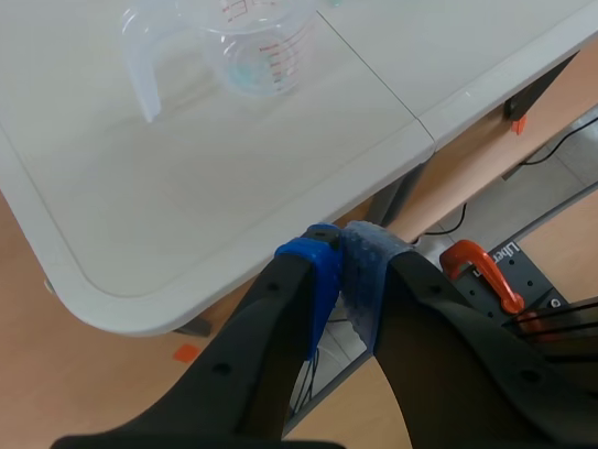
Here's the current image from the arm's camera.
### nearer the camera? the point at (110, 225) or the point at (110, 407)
point at (110, 225)

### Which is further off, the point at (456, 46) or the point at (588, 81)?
point at (588, 81)

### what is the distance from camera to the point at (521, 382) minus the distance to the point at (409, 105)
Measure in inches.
-10

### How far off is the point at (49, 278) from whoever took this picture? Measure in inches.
11

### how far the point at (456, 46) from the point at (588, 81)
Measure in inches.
15

